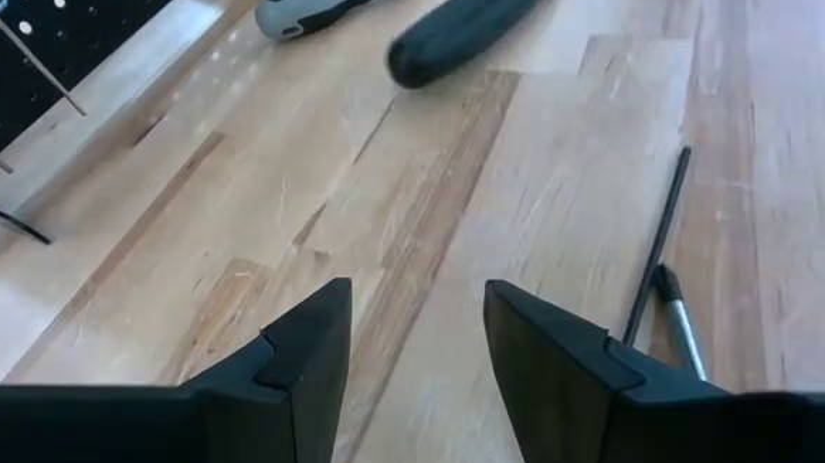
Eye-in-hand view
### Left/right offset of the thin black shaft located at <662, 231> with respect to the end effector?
For the fingers to line up with the thin black shaft located at <662, 231>, the hand should shift 3.5 inches right.

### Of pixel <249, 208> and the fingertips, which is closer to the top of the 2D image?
Pixel <249, 208> is closer to the top edge than the fingertips.

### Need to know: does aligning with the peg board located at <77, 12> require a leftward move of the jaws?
yes

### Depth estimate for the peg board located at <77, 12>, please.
The distance between the lens and the peg board located at <77, 12> is 10.7 inches.

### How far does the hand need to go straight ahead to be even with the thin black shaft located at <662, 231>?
Looking down the gripper's axis, the fingertips are behind the thin black shaft located at <662, 231> by 2.0 inches.

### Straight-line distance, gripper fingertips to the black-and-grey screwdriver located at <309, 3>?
The separation between the fingertips and the black-and-grey screwdriver located at <309, 3> measures 9.0 inches.

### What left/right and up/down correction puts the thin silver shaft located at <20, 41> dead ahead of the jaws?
For a straight-on approach to the thin silver shaft located at <20, 41>, shift the end effector 7.9 inches left and 2.5 inches up.

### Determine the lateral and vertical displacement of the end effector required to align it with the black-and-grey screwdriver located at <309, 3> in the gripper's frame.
In the tool frame, pointing the fingers straight at the black-and-grey screwdriver located at <309, 3> calls for a shift of 2.0 inches left and 3.3 inches up.

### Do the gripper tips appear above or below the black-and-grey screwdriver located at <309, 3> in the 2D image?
The gripper tips appear below the black-and-grey screwdriver located at <309, 3> in the 2D image.

